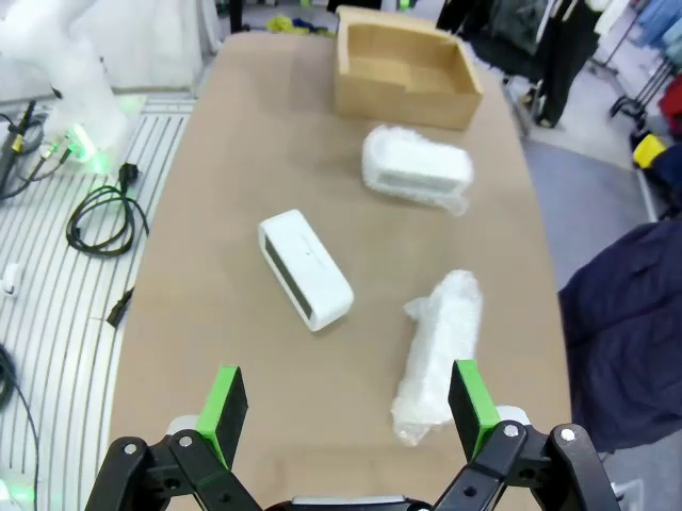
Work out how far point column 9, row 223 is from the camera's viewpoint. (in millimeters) 597 mm
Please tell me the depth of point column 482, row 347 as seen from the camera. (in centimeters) 47.9 cm
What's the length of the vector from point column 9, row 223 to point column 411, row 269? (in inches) 31.6 in
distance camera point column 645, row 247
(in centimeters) 46.3 cm
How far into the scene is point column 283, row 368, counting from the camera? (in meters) 0.436 m
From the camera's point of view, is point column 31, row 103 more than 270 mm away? yep
